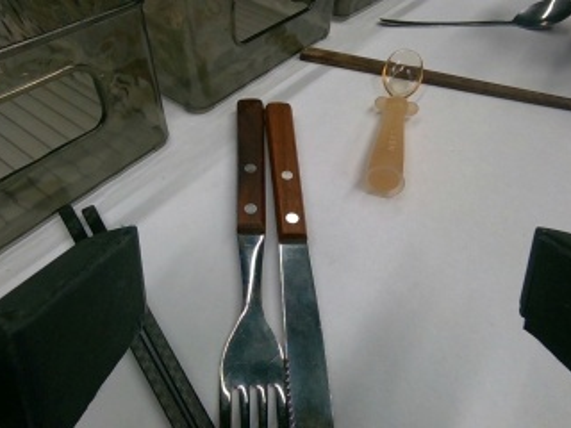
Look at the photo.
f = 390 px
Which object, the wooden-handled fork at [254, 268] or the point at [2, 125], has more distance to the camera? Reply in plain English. Of the wooden-handled fork at [254, 268] and the point at [2, 125], the one sitting further away is the point at [2, 125].
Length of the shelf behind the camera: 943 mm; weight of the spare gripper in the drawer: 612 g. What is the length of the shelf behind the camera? 943 mm
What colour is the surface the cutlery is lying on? White
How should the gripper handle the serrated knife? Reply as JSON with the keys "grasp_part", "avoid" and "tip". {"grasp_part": "handle", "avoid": "serrated blade edge", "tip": "close around the handle only, without catching the cutlery lying next to it"}
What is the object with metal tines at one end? A fork
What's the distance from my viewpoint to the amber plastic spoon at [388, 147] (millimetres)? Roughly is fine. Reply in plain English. In this image, the depth of the amber plastic spoon at [388, 147] is roughly 209 millimeters.
